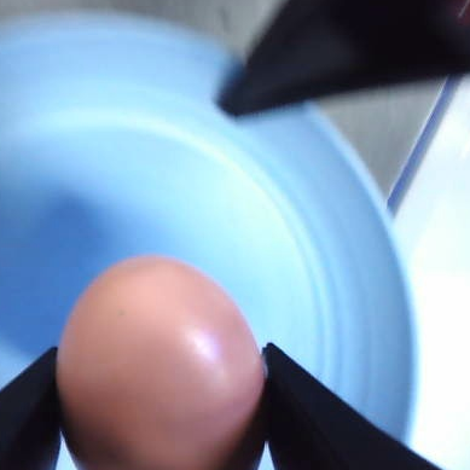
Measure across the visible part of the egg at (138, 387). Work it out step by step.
Real size ≈ 4.0 cm
Endpoints: (57, 387), (262, 387)
Size in the image = 262 − 57 = 205 px
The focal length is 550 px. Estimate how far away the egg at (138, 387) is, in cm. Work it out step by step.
Depth = focal length × real size ÷ size in the image = 550 × 4.0 ÷ 205 = 10.7 cm
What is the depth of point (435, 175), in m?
0.307
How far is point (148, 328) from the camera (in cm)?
10.1
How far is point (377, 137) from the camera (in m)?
0.305
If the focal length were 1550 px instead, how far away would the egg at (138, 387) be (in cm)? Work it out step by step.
Depth = focal length × real size ÷ size in the image = 1550 × 4.0 ÷ 205 = 30.2 cm
